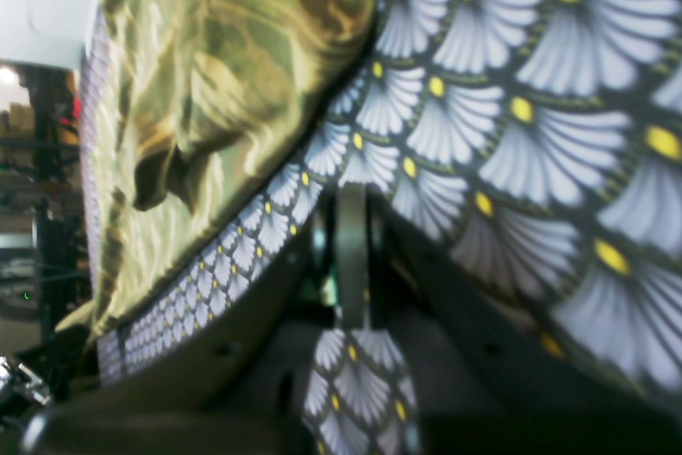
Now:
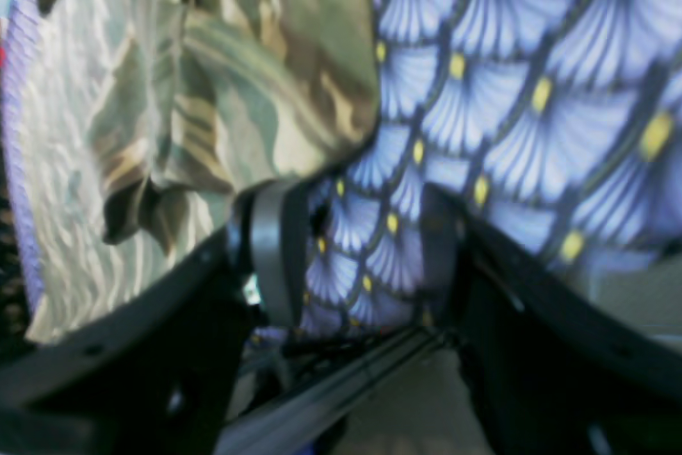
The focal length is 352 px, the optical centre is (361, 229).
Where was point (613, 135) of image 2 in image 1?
moved
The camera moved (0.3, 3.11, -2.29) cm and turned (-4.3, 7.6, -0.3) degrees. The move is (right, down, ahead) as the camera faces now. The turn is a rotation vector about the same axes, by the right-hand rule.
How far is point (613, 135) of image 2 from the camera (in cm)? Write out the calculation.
Match in image 1: it moved, so can't triangulate
Depth by eye ~ 7.9 cm
